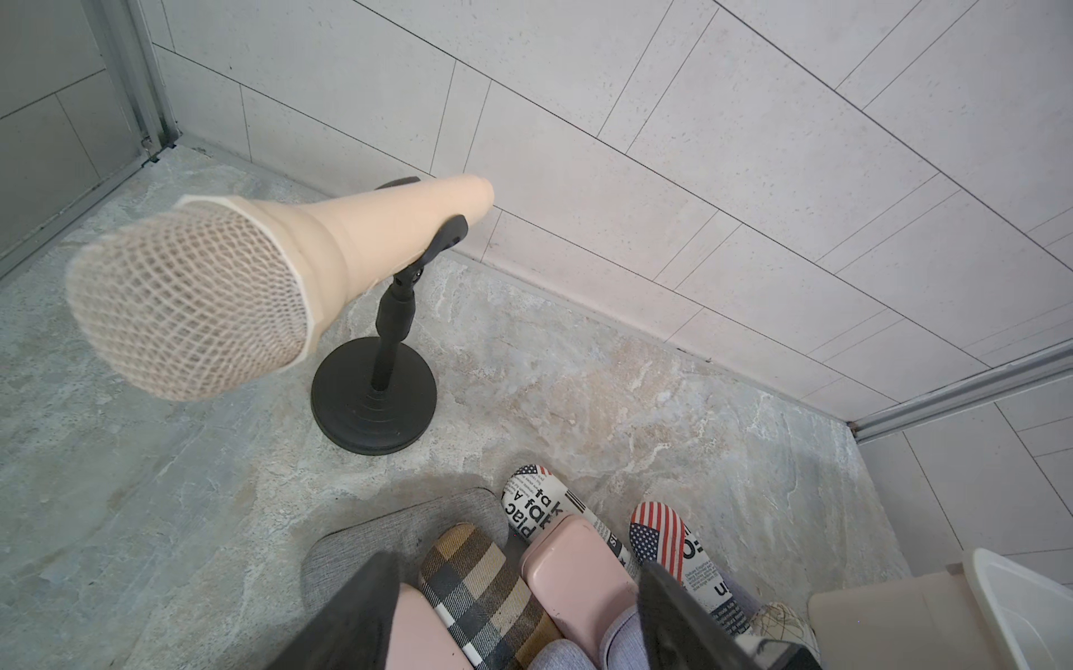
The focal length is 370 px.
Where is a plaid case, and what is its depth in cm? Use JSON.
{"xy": [482, 580], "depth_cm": 26.9}
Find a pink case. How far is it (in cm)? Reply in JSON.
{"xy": [574, 574], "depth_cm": 29.9}
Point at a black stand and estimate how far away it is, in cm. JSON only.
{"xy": [374, 394], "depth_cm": 34.4}
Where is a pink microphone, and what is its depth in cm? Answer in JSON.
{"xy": [192, 302], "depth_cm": 8.6}
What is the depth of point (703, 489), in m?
0.467
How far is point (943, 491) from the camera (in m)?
0.587
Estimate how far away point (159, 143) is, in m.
0.418
